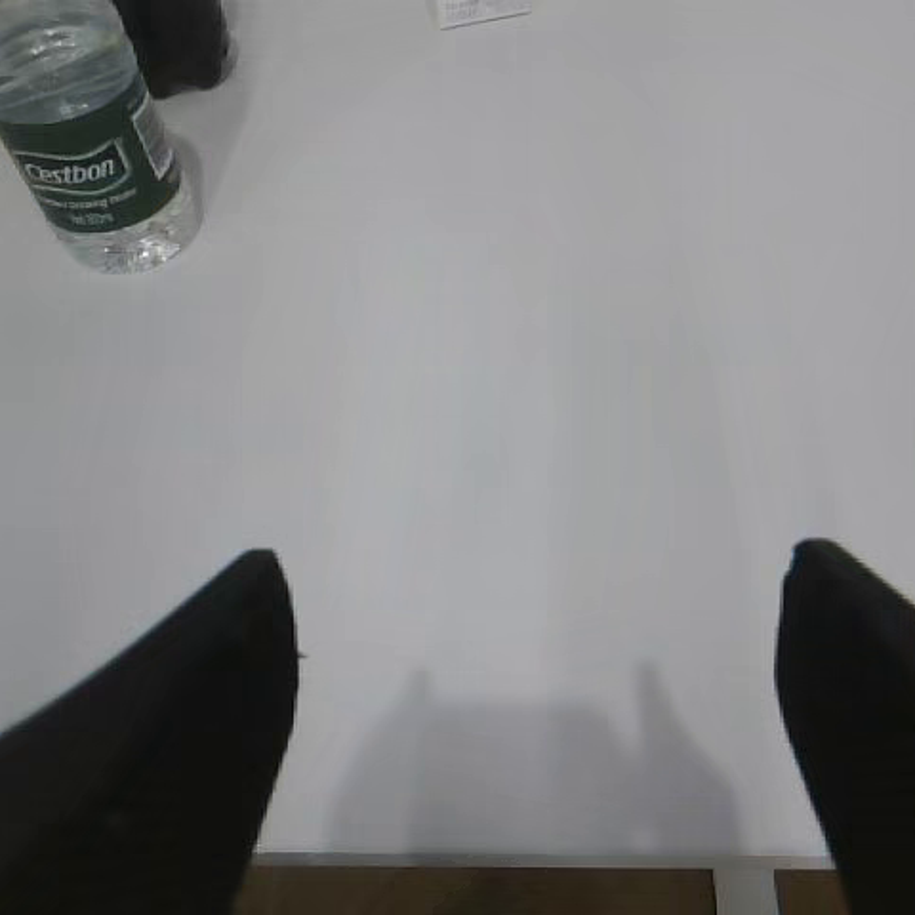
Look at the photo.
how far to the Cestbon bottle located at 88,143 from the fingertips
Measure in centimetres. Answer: Approx. 29.4 centimetres.
